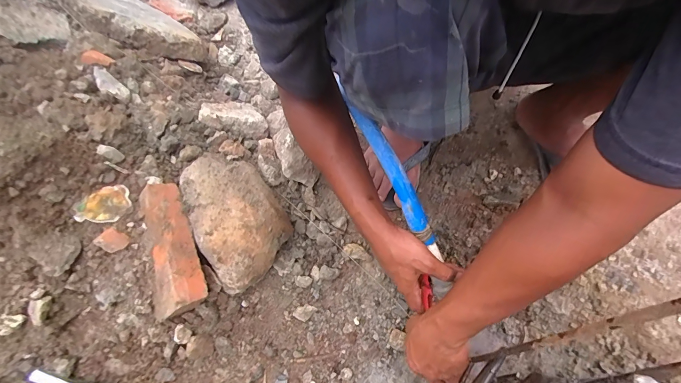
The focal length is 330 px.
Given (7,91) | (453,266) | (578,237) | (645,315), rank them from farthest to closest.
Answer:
(7,91) → (453,266) → (578,237) → (645,315)

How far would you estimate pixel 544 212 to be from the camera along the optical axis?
313 millimetres

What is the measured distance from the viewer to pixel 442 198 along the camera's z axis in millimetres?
592

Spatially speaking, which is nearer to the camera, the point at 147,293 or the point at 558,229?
the point at 558,229

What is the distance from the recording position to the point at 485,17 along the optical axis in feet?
0.759

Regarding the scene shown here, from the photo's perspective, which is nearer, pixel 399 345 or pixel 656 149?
pixel 656 149

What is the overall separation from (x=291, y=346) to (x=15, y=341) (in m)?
0.379

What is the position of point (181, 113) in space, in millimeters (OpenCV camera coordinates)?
(-283, -139, 580)

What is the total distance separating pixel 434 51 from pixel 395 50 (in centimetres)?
2.7

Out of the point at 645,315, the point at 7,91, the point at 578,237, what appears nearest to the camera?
the point at 645,315

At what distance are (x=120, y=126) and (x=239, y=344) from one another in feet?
1.280

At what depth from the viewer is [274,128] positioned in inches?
25.52

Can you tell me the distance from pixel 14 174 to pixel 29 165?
0.063ft

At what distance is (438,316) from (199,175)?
40.7 centimetres

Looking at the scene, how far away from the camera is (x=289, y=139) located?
56.6 cm

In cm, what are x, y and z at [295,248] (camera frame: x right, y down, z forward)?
(-7.9, 9.9, 56.9)

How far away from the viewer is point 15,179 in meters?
0.433

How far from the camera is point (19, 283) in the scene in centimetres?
44.0

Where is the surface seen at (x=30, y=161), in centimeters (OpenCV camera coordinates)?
(-42.7, -4.2, 44.9)

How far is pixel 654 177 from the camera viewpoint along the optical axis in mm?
242

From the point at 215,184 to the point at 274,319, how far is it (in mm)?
238

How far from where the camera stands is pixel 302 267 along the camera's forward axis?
0.555 meters

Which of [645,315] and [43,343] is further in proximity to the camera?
[43,343]
